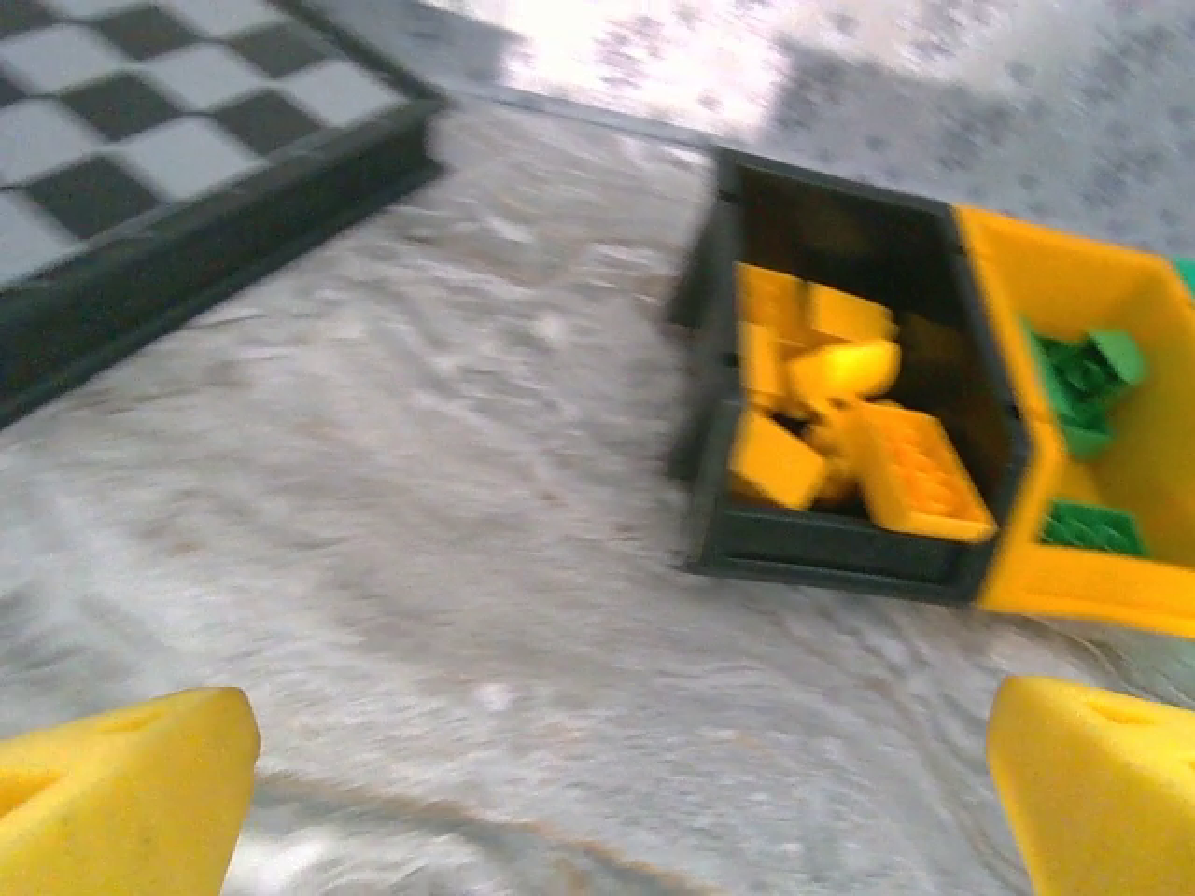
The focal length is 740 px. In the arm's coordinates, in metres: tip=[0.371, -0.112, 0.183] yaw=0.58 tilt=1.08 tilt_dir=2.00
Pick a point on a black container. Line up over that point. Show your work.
Black container: at (885, 247)
Where the gripper would land: (479, 864)
Error right in the picture ~ 0.158 m
Error up in the picture ~ 0.253 m
Picture right, in the arm's axes = (cos(yaw), sin(yaw)) = (cos(0.58), sin(0.58)) = (0.836, 0.548)
Picture up, in the arm's axes = (-sin(yaw), cos(yaw)) = (-0.548, 0.836)
Move = error right * picture right + error up * picture up = 0.158 * (0.836, 0.548) + 0.253 * (-0.548, 0.836) = (-0.007, 0.298) m
Goal = tip + move = (0.371, -0.112) + (-0.007, 0.298) = (0.364, 0.186) m
Length of the move = sqrt((-0.007)**2 + 0.298**2) = 0.298 m
Lined up to begin with (within 0.02 m)? 0.298 >= 0.02, so no
